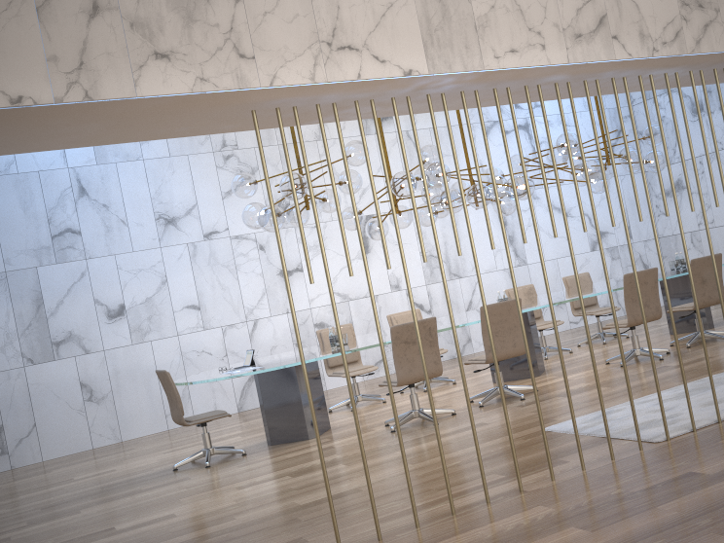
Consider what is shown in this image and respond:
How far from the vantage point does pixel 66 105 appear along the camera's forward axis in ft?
13.5

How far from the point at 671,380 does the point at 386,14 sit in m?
4.79

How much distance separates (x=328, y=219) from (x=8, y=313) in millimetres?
4661

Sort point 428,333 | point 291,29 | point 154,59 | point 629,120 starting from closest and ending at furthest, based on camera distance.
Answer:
1. point 154,59
2. point 291,29
3. point 428,333
4. point 629,120

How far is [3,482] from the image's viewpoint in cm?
1015

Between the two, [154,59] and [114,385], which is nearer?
[154,59]

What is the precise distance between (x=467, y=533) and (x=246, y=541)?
4.95 feet

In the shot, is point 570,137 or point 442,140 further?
point 442,140

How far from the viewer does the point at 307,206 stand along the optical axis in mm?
9315

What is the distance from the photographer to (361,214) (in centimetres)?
998

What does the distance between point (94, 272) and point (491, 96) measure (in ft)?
24.7

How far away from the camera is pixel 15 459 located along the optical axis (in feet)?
36.6

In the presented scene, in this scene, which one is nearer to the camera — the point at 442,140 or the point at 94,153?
the point at 94,153

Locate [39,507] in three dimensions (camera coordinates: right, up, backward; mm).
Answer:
(-2946, -2159, -8003)

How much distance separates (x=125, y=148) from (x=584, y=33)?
27.0 ft

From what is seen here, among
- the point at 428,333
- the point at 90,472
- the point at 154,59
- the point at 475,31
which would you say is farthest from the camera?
the point at 90,472

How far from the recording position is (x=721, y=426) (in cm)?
573

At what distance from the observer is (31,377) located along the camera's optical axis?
1134 centimetres

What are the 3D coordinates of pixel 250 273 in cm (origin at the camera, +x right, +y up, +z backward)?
(-162, -4, -1264)

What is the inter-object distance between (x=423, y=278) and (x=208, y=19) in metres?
9.65

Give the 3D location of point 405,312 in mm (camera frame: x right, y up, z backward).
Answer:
(566, -539, -11223)

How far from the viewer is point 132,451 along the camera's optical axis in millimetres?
10575

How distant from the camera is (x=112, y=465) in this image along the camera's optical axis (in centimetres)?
970
